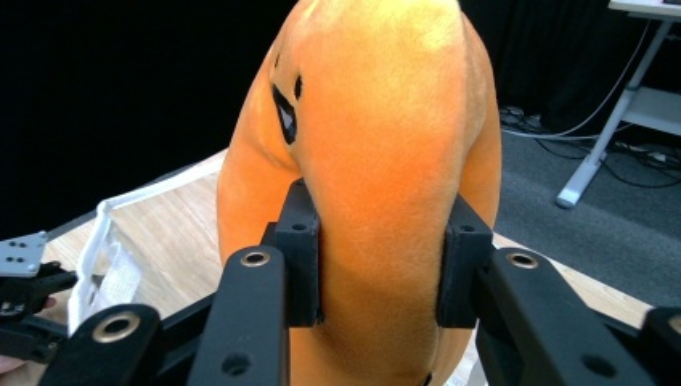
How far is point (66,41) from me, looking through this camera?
0.788m
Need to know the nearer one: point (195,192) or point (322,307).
point (322,307)
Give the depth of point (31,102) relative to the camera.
0.783m
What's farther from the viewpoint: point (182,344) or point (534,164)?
point (534,164)
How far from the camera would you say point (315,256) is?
0.079m
